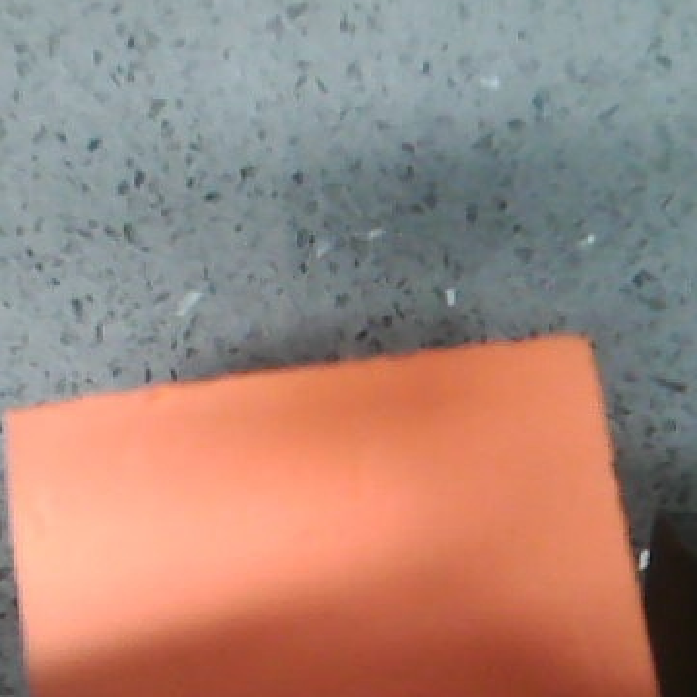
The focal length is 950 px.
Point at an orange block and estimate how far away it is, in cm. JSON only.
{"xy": [336, 645], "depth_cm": 8.8}
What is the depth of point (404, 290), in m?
0.156
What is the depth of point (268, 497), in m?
0.091
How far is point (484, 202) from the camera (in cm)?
15.9
